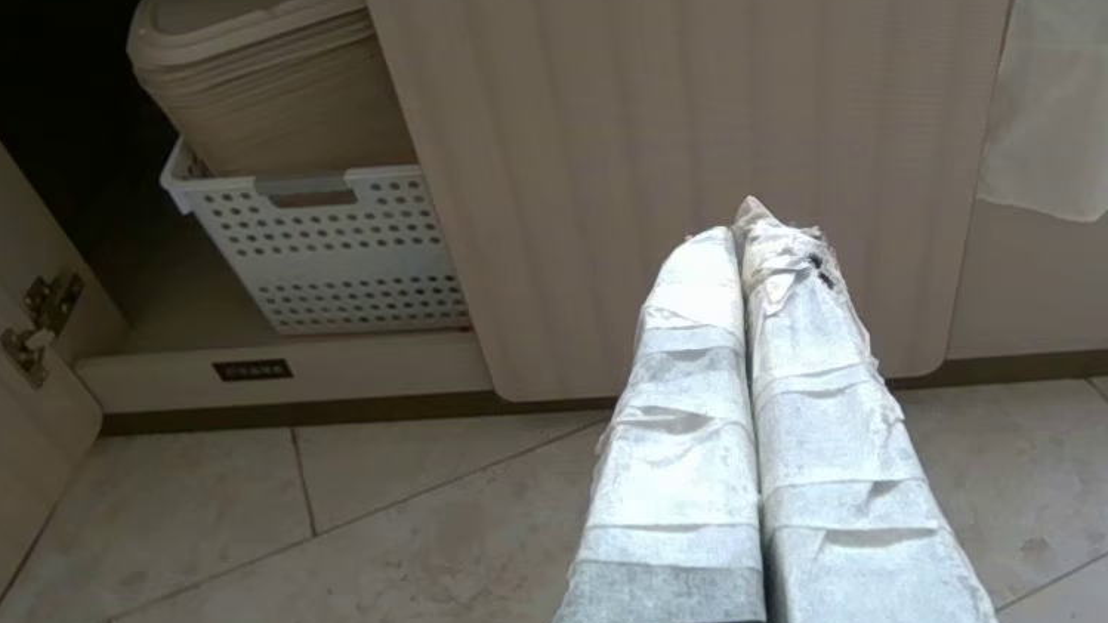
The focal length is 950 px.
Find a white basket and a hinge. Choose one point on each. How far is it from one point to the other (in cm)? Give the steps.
White basket: at (326, 237), depth ≈ 82.7 cm
Hinge: at (49, 301), depth ≈ 83.6 cm
Offset across the image ≈ 25.9 cm
Depth offset = 83.6 - 82.7 = 0.9 cm
Distance = sqrt(offset across the image^2 + depth offset^2) = sqrt(25.9^2 + 0.9^2) = 25.9 cm
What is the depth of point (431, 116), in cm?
65.7
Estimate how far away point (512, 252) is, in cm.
75.0
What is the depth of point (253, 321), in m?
0.92
